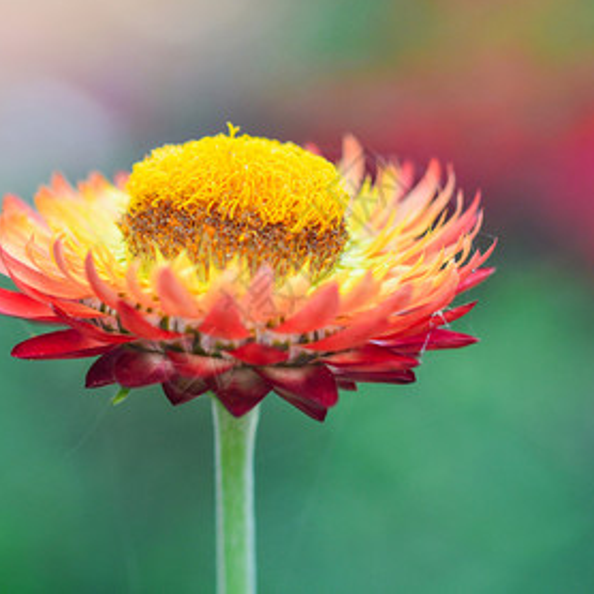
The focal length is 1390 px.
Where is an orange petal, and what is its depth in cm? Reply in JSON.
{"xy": [11, 304], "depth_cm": 13.8}
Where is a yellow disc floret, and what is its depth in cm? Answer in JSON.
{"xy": [238, 204], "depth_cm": 14.1}
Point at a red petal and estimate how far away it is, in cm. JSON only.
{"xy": [364, 323], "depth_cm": 12.6}
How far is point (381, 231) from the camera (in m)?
0.16
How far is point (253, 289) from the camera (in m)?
0.13
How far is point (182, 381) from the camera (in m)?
0.13
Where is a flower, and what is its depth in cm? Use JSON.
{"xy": [240, 272], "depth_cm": 13.4}
